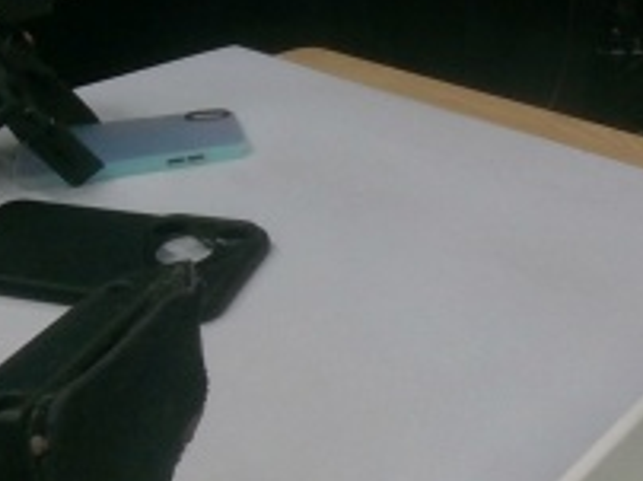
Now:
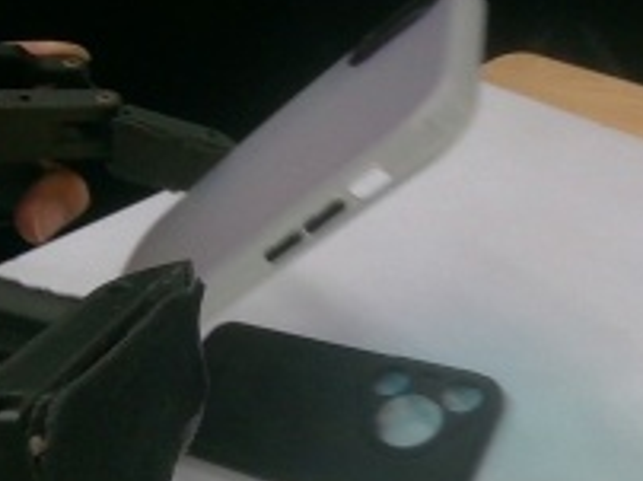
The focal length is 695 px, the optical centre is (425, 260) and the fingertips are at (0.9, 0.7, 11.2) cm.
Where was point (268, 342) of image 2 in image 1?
[57, 210]
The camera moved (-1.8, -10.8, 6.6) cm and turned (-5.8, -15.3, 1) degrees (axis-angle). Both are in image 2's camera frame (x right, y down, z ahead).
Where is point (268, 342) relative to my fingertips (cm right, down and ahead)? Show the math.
Match in image 1: (57, 210)
Lens distortion: small
Corrected for the turn = (57, 210) rotated by (5.8, 15.3, -1) degrees = (266, 151)
Disparity in y = 151 − 342 = -191 px
Pixels from centre = 151 − 260 = -109 px
Depth = (focal length × move down − pixels from centre × move ahead) / disparity = (695 × (-10.8) − (-109) × 6.6) / (-191) = (-7506 − (-719.4)) / (-191) = -6786.6 / (-191) = 35.5 cm
Right of the camera = (x − centre x) × depth / focal length = (268 − 425) × 35.5 / 695 = -8.0 cm
Down from the camera = (y − centre y) × depth / focal length = (342 − 260) × 35.5 / 695 = 4.2 cm
From the fingertips = (right, down, depth) − fingertips = (-8.0, 4.2, 35.5) − (0.9, 0.7, 11.2) = (-8.9, 3.5, 24.3) cm
Would closing now pinch that exact spot? no
